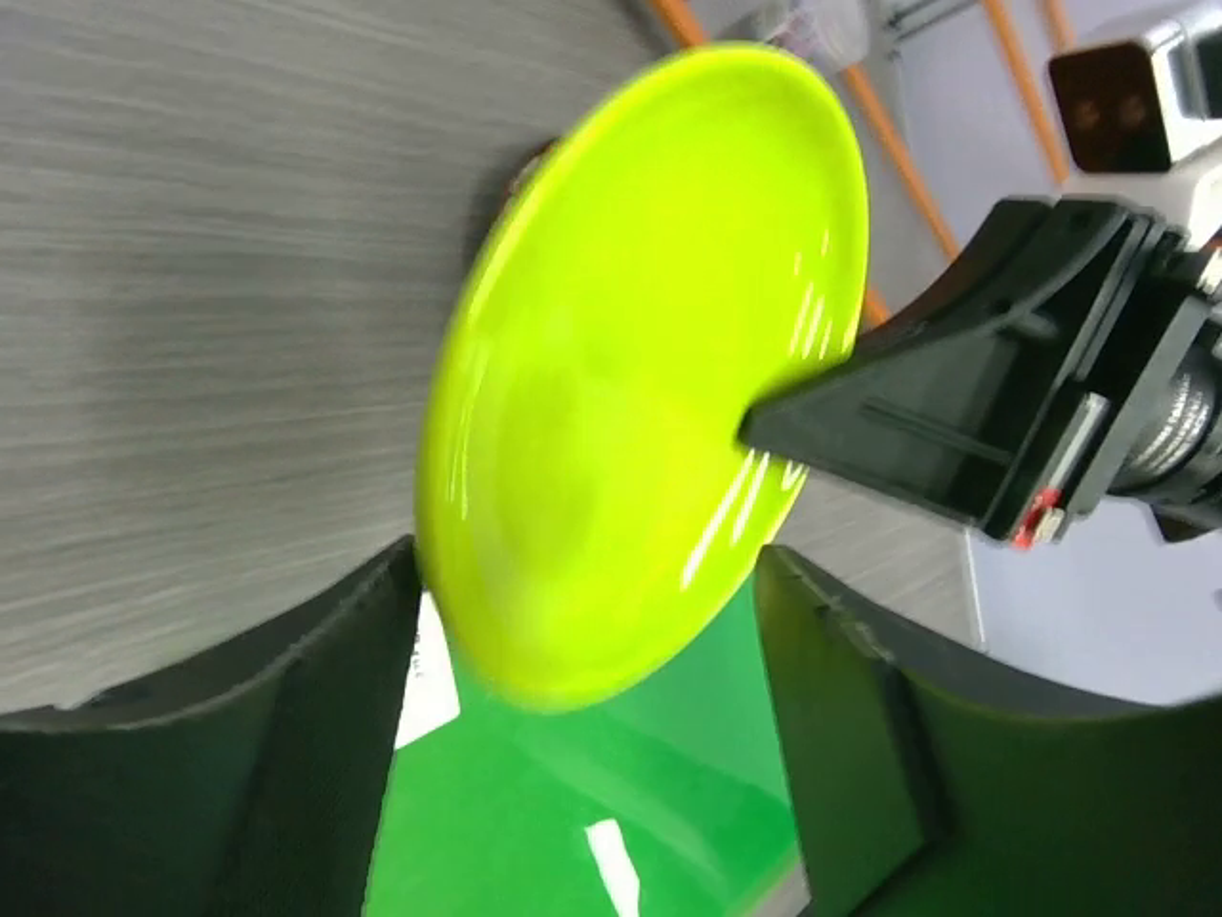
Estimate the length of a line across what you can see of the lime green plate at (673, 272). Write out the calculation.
Physical span ≈ 13.7 cm
Edges: (517, 701), (755, 46)
Span in pixels = sqrt((755 - 517)^2 + (701 - 46)^2) = 697 px
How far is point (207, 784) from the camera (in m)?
0.065
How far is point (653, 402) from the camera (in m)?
0.187
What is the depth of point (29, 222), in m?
0.224
